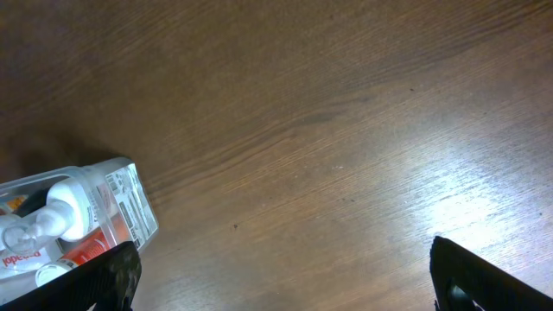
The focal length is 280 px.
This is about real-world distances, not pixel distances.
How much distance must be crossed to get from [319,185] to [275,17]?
0.661 feet

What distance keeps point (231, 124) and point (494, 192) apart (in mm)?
330

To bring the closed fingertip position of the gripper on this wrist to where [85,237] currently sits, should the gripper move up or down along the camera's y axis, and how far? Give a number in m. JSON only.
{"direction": "down", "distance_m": 0.050}

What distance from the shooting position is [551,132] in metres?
0.318

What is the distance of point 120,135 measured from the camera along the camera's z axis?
1.146ft

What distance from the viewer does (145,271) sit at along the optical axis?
0.301ft

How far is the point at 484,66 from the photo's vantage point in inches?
12.10

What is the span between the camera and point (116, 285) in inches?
2.98

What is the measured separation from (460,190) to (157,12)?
0.415 metres

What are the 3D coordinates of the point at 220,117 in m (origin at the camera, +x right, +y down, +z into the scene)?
(-0.064, -0.044, 0.337)

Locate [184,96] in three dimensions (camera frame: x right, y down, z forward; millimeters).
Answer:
(-107, -69, 334)

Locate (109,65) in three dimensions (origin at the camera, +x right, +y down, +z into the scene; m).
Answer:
(-0.197, -0.107, 0.332)

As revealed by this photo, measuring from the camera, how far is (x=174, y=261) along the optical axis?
385 millimetres

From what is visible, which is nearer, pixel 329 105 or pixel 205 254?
pixel 329 105

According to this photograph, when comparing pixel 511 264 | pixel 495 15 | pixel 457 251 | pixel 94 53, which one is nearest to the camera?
pixel 457 251

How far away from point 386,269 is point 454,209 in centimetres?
11.6

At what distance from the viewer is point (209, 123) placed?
34.0 cm

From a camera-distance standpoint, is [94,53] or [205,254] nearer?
[94,53]

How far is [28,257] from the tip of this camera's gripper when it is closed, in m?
0.257

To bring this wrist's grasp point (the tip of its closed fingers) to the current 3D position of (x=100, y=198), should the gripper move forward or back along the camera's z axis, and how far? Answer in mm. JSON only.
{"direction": "forward", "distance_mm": 178}

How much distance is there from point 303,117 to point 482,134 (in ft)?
0.685

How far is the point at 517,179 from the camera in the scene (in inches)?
13.08

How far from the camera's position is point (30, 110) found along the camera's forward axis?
350 millimetres

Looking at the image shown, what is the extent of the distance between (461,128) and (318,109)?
168mm

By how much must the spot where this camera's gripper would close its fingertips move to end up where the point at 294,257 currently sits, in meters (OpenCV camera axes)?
(0.027, 0.103, 0.278)

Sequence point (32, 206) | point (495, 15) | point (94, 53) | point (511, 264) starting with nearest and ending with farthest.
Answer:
1. point (32, 206)
2. point (495, 15)
3. point (94, 53)
4. point (511, 264)

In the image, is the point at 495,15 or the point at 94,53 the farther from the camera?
the point at 94,53
